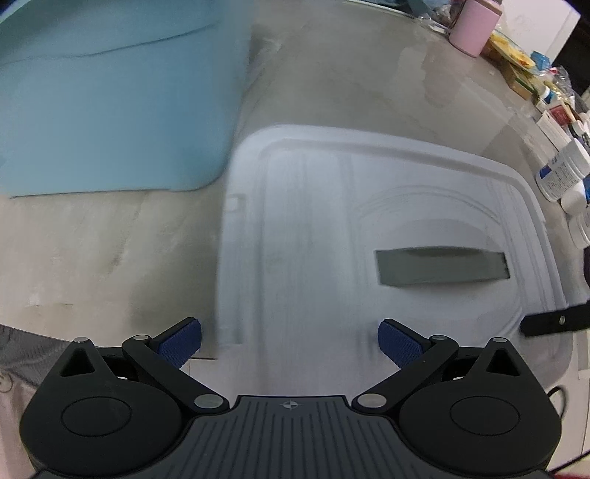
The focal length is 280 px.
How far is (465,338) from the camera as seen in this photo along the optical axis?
5.99 inches

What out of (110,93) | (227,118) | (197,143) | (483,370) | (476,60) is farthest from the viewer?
(476,60)

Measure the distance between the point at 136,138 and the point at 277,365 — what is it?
143mm

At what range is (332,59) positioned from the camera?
0.264 metres

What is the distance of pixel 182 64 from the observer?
0.294ft

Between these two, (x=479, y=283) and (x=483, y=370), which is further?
(x=479, y=283)

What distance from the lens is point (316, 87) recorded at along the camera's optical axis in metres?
0.232

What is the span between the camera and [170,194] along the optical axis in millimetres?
180

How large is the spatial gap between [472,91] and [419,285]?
37.3 centimetres

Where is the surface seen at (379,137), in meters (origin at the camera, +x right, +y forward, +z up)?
(0.063, 0.186, 0.090)

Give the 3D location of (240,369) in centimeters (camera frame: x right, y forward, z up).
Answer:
(-2.7, 13.2, -5.7)

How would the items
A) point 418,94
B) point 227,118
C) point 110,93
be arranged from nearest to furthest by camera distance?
1. point 110,93
2. point 227,118
3. point 418,94

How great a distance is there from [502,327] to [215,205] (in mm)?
225

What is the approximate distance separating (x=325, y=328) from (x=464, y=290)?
0.099 meters

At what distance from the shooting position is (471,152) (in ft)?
0.772

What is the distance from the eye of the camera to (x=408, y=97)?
25.1 cm

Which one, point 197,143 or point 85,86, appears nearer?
point 85,86

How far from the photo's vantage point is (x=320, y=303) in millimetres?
142

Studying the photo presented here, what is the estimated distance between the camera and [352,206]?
0.547ft

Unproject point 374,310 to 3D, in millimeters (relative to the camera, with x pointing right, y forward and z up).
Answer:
(44, 145, -29)

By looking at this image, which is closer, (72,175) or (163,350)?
(163,350)

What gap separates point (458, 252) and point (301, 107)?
0.173 m

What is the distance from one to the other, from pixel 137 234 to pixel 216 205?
0.058 metres
